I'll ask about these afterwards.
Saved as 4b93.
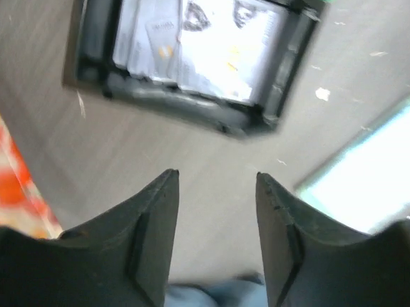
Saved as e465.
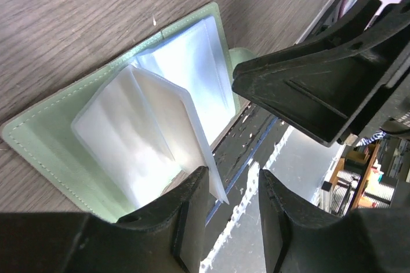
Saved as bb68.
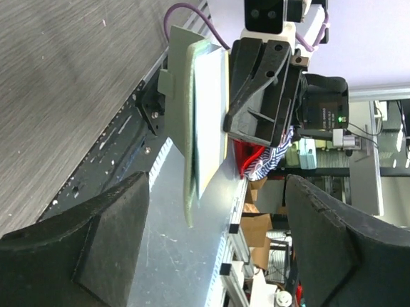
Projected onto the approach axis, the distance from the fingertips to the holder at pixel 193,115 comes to 1.4 inches.
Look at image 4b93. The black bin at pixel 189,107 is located 4.9 inches from the end effector's fingertips.
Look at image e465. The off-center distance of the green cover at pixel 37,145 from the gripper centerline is 3.8 inches left.
